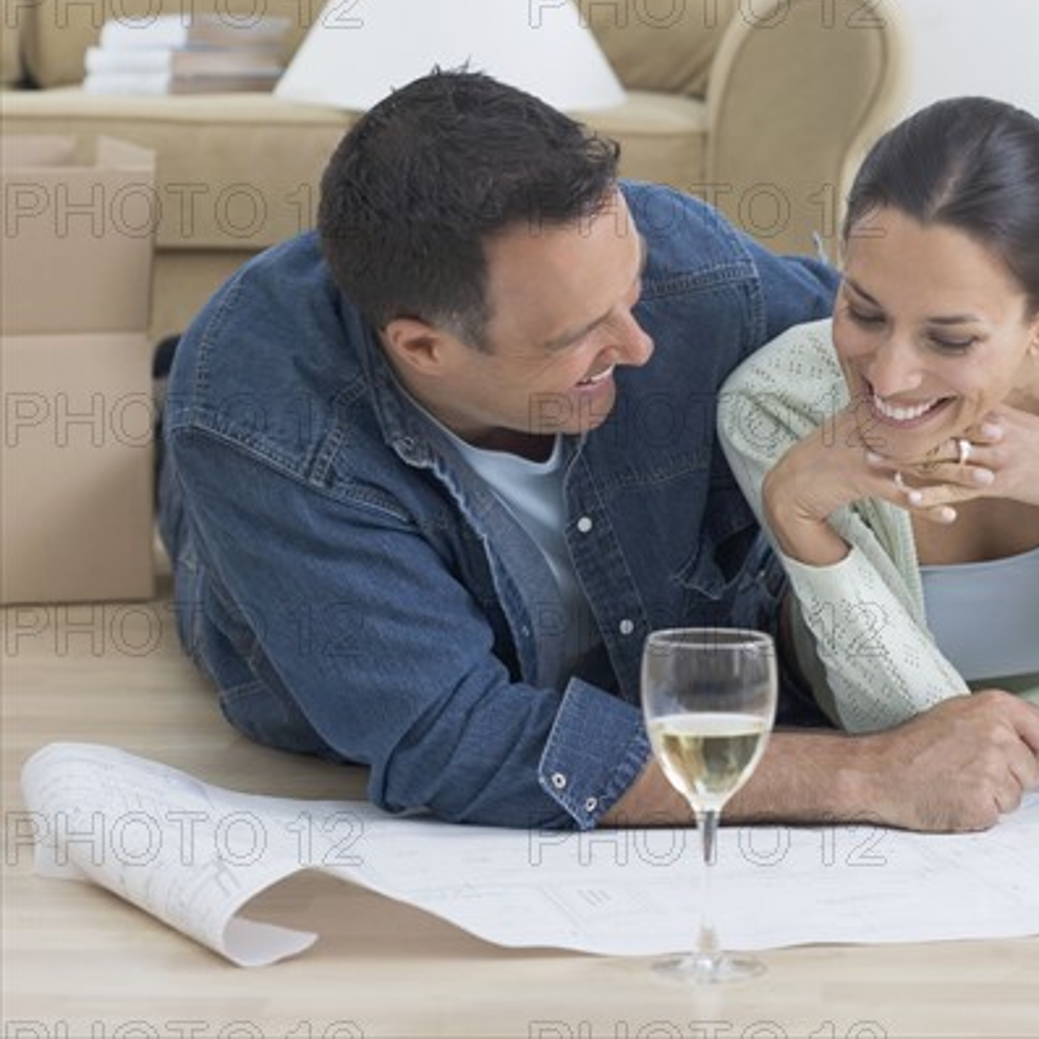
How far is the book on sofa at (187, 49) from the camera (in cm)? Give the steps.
Edge pixels: (84, 54), (286, 53)
Actual size ≈ 26.3 cm
Size in pixels = √((286 − 84)² + (54 − 53)²) = 202 px
Focal length ≈ 3860 px
Distance = focal length × actual size / size in pixels = 3860 × 26.3 / 202 = 502.6 cm
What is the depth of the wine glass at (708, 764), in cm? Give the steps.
Edge pixels: (708, 627), (708, 981)
Actual size ≈ 17.8 cm
Size in pixels = 981 − 627 = 354 px
Distance = focal length × actual size / size in pixels = 3860 × 17.8 / 354 = 194.1 cm
